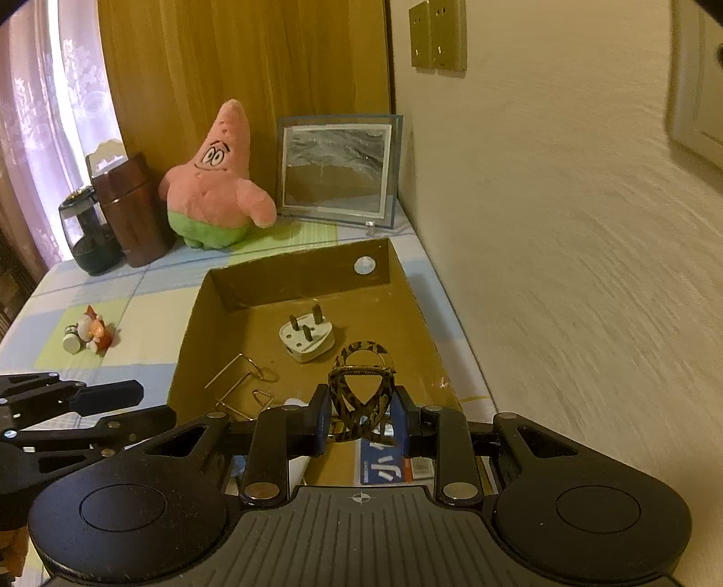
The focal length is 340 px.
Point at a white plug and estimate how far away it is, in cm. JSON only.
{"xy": [307, 337], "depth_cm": 32.3}
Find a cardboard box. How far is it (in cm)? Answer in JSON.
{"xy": [242, 306], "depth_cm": 39.6}
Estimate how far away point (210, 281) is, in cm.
36.0
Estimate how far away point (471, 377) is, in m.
0.311
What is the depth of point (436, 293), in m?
0.405
